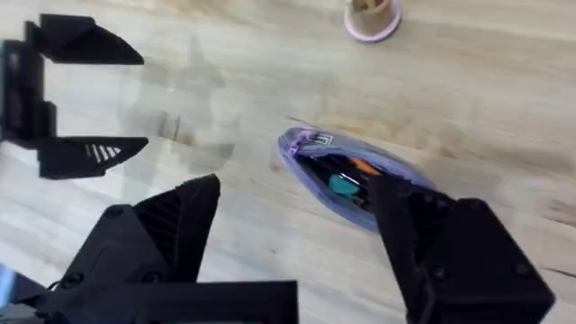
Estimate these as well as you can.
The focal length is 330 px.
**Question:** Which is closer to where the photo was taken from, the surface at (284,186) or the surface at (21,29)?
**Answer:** surface at (284,186)

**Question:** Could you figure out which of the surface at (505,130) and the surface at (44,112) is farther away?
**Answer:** surface at (505,130)

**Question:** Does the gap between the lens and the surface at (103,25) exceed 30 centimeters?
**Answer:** Yes

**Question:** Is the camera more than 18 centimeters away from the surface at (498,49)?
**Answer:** Yes

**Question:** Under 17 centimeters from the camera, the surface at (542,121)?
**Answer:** No

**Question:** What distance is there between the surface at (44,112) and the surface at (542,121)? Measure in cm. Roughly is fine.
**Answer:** 58

